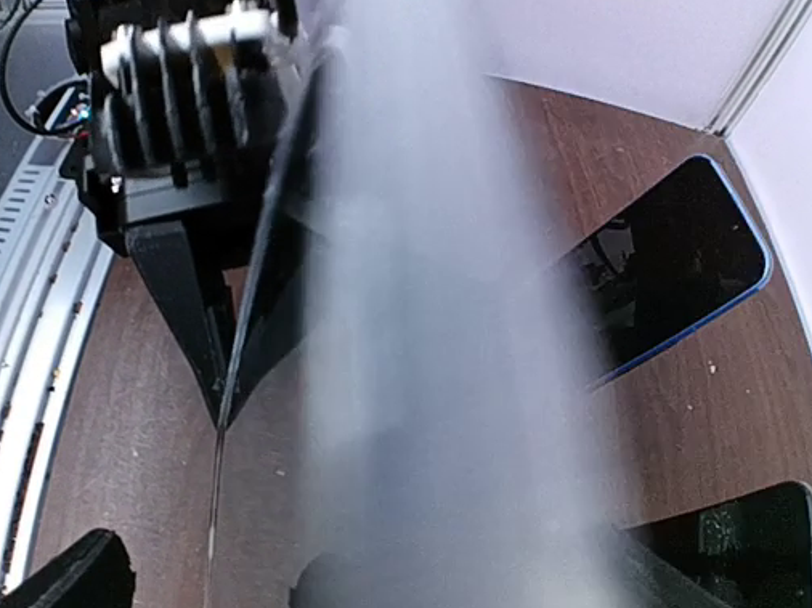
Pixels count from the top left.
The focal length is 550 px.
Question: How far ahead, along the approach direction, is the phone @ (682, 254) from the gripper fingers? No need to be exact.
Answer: around 5 in

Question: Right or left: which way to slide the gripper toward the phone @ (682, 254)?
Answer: right

